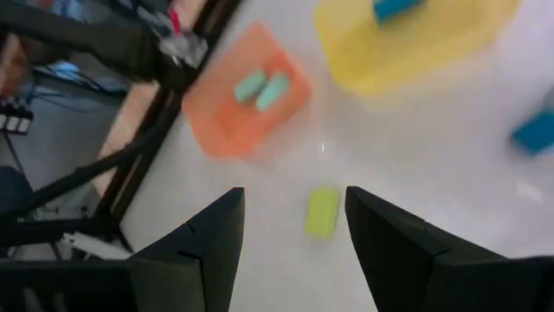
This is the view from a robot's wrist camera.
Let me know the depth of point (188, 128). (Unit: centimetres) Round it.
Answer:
Approx. 55 cm.
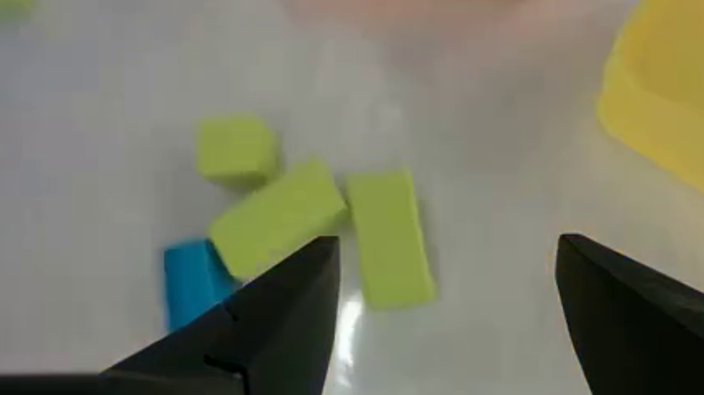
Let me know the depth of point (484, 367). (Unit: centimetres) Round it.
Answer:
Approx. 24 cm.
